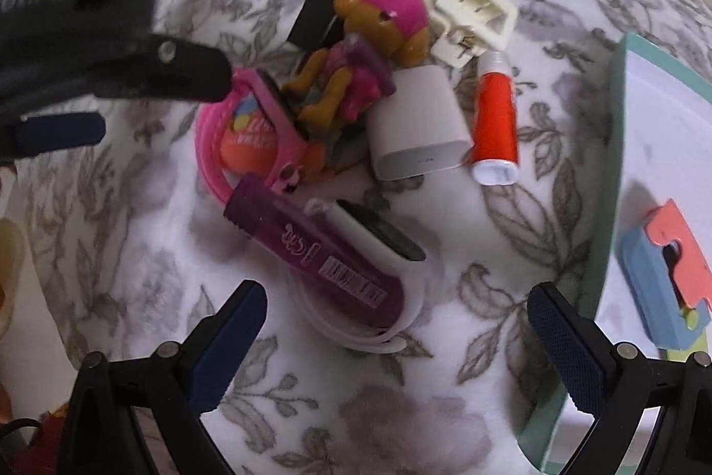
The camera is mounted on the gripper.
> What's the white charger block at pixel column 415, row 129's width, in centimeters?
4.0
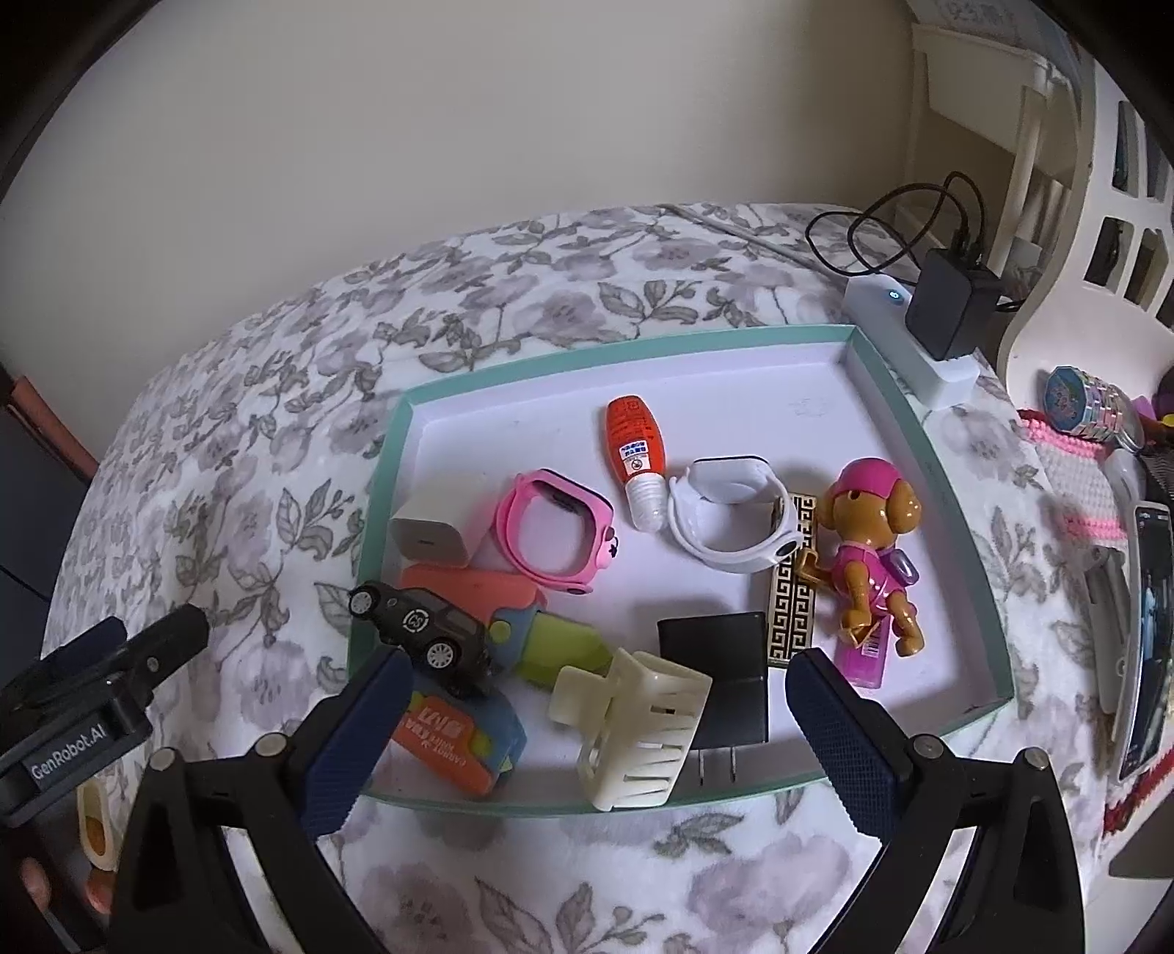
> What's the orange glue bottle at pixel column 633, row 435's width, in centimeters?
2.5
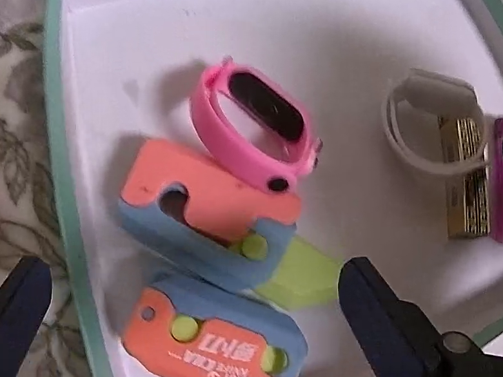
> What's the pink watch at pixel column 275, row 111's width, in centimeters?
5.7
